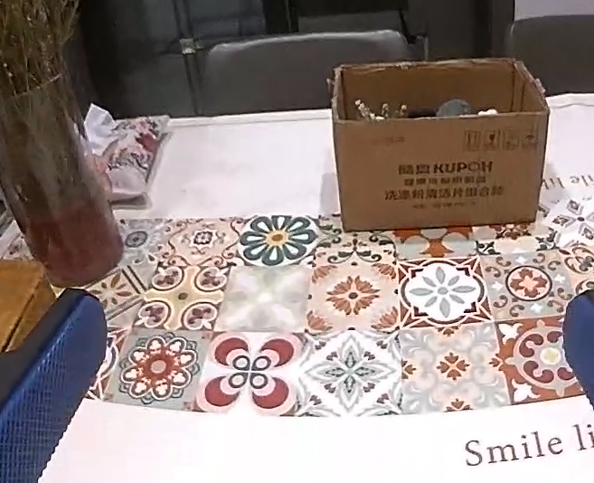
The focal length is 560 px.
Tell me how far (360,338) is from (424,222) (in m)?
0.181

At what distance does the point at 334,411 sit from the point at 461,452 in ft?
0.379

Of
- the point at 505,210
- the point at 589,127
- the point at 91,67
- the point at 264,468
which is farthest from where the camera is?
the point at 91,67

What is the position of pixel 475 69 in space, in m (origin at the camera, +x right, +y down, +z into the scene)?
(0.226, -0.214, 0.654)

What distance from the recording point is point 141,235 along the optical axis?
2.324 ft

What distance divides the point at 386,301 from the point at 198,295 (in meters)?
0.205

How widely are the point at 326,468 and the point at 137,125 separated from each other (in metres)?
0.617

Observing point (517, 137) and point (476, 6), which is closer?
point (517, 137)

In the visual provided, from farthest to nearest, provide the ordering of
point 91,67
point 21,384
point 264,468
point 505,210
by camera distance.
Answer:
point 91,67, point 505,210, point 264,468, point 21,384

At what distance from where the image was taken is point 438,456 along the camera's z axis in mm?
422

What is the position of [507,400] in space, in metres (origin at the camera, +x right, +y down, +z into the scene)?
(0.179, 0.145, 0.451)

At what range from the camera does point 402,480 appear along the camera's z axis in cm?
41.1

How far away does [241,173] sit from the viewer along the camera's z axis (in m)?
0.802

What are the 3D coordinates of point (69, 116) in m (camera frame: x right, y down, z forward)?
(-0.251, -0.127, 0.561)

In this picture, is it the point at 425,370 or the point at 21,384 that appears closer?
the point at 21,384

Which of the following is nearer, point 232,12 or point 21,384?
point 21,384

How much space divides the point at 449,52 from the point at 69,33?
1.666m

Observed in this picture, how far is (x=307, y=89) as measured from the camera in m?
0.941

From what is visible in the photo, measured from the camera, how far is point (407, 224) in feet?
2.122

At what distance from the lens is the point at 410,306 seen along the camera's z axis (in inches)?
21.99

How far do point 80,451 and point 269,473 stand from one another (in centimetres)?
17.4

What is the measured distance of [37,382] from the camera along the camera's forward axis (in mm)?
90

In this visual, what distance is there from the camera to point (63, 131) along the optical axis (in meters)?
0.556
